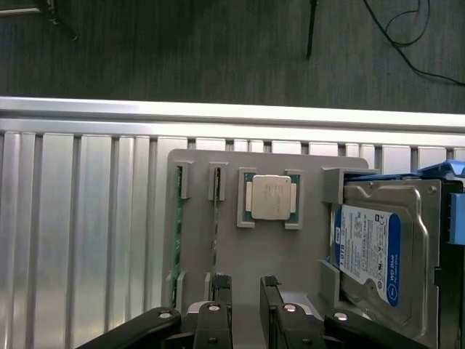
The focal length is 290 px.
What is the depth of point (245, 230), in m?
0.290
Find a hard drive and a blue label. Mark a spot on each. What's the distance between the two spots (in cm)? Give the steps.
Hard drive: at (394, 257), depth ≈ 18.0 cm
Blue label: at (393, 276), depth ≈ 18.1 cm
Difference across the image ≈ 1.2 cm
Depth difference = 18.1 - 18.0 = 0.1 cm
Total distance = sqrt(difference across the image^2 + depth difference^2) = sqrt(1.2^2 + 0.1^2) = 1.2 cm
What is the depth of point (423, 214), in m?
0.158
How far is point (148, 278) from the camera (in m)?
0.295
